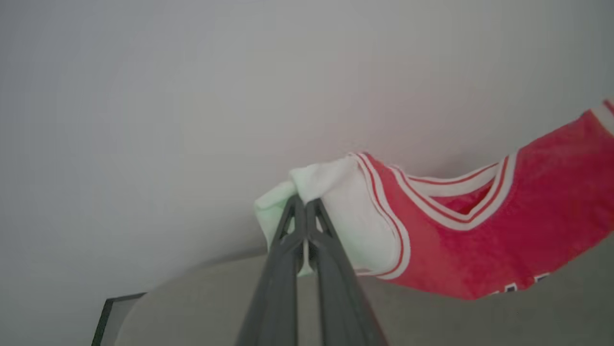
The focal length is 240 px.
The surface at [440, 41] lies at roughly 269 millimeters from the camera.
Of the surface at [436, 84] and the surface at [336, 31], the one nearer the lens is the surface at [336, 31].
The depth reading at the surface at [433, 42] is 267 millimeters.
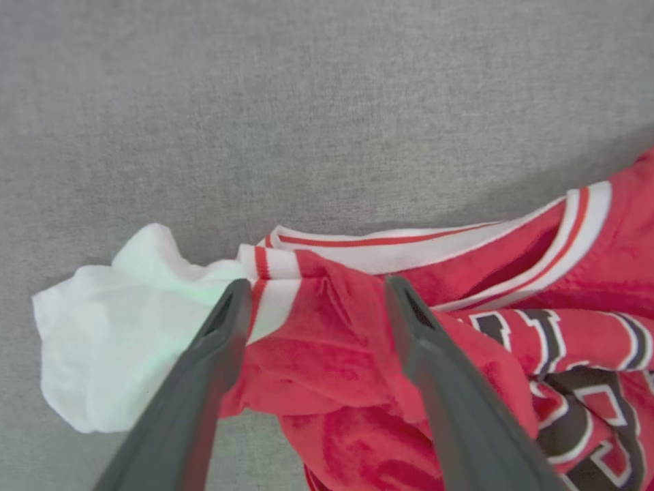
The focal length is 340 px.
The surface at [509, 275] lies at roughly 137 millimeters from the camera.
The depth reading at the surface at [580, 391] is 142 millimeters.
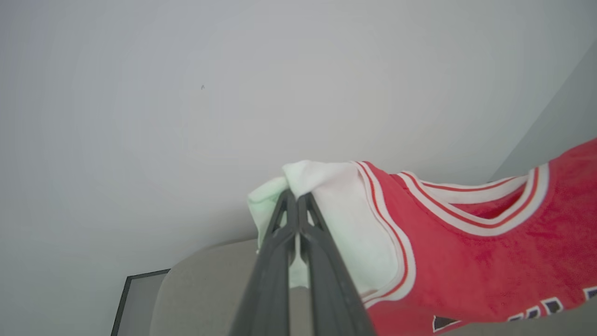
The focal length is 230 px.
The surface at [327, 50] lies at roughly 382 millimeters from the camera.
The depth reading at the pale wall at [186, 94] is 371 millimeters.
